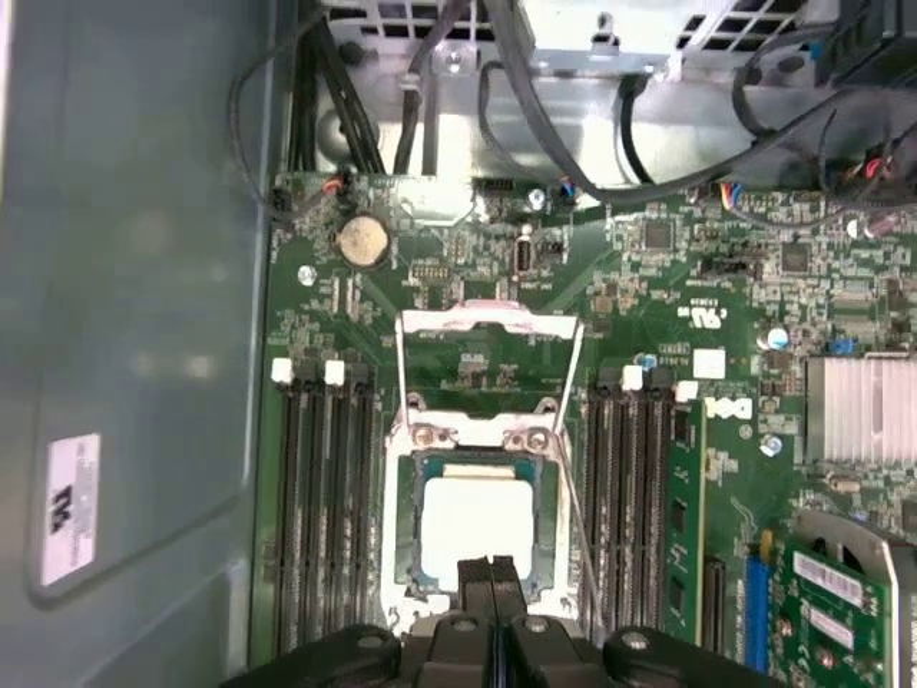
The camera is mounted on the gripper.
**Question:** Sweeping your gaze up the frame from its lower edge, which would you notice first, the coin cell battery at (361, 238) or the open socket?
**Answer:** the open socket

**Question:** If y counts upward from the bottom of the image, does min(y of the open socket, y of the coin cell battery at (361, 238)) equal the y of the open socket?
**Answer:** yes

